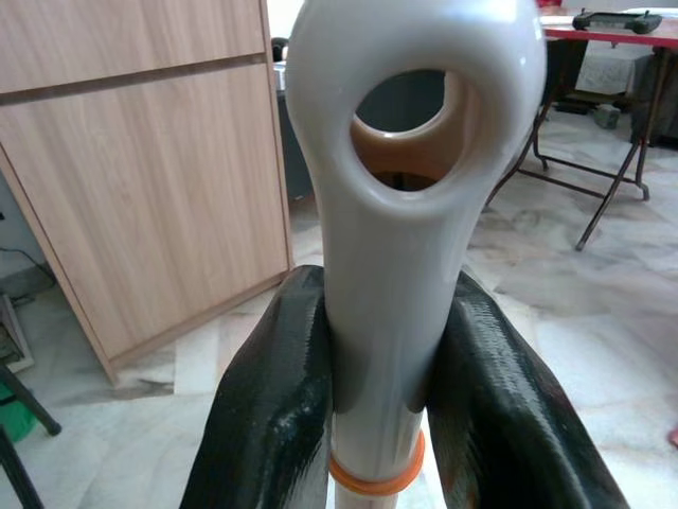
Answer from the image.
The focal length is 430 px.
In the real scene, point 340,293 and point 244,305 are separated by 49.9 inches, point to point.
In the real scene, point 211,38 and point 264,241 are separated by 20.4 inches, point to point.
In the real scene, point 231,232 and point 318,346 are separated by 42.8 inches, point to point.
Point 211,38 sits 34.9 inches from the camera.
